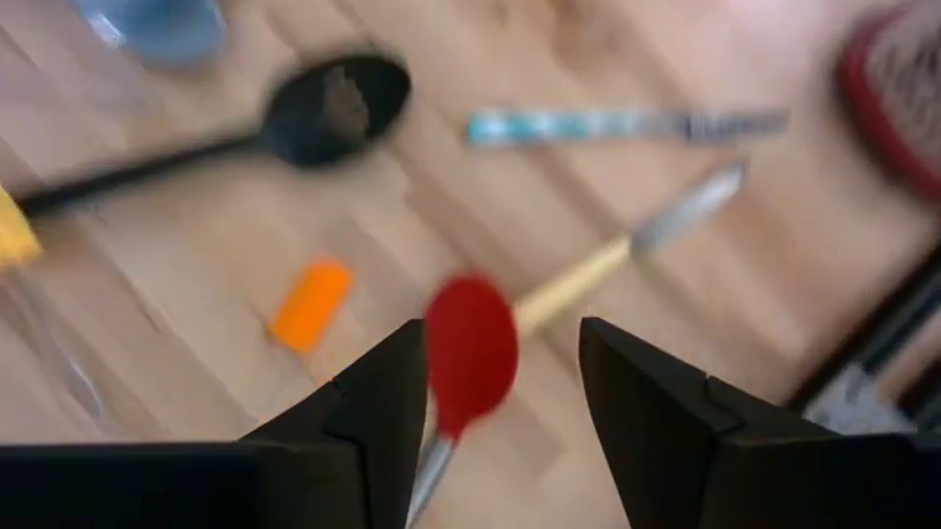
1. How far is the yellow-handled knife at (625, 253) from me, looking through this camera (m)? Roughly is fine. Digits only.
0.32
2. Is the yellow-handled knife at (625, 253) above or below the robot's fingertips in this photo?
above
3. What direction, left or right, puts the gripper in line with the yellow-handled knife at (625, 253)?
right
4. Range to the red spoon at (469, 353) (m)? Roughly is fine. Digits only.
0.31
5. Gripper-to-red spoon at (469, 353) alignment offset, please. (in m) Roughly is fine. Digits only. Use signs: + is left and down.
0.01, 0.11
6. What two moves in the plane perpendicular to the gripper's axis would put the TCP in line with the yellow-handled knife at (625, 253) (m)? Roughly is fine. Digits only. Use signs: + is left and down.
-0.10, 0.05
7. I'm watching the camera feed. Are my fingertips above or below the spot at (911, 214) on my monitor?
below
